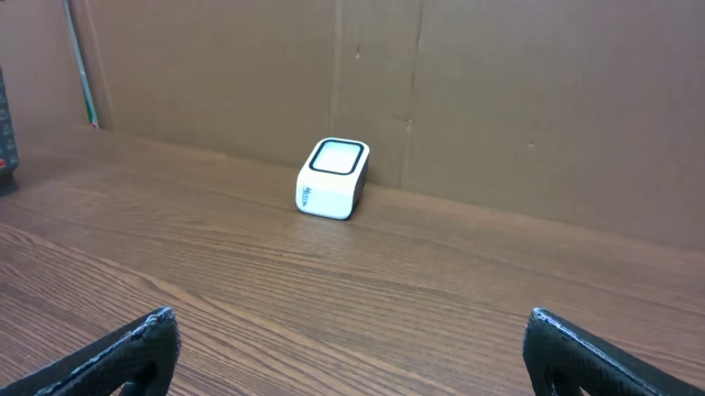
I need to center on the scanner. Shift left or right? left
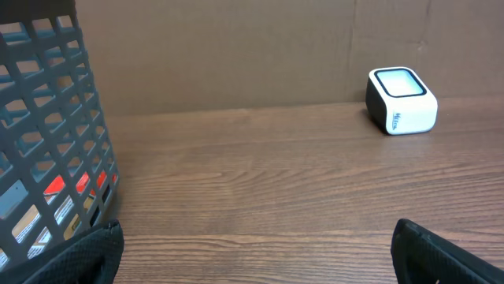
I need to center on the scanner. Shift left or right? right
